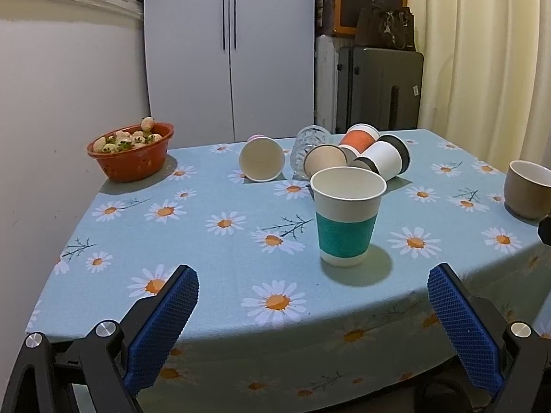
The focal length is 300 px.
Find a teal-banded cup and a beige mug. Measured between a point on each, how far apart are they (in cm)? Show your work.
Teal-banded cup: at (347, 224), depth ≈ 27.9 cm
Beige mug: at (533, 187), depth ≈ 35.2 cm
Offset across the image ≈ 29.4 cm
Depth offset = 35.2 - 27.9 = 7.3 cm
Distance = sqrt(offset across the image^2 + depth offset^2) = sqrt(29.4^2 + 7.3^2) = 30.3 cm
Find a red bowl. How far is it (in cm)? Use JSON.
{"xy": [130, 165], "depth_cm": 45.1}
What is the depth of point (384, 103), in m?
1.379
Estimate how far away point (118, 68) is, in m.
1.084
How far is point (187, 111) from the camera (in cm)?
160.0
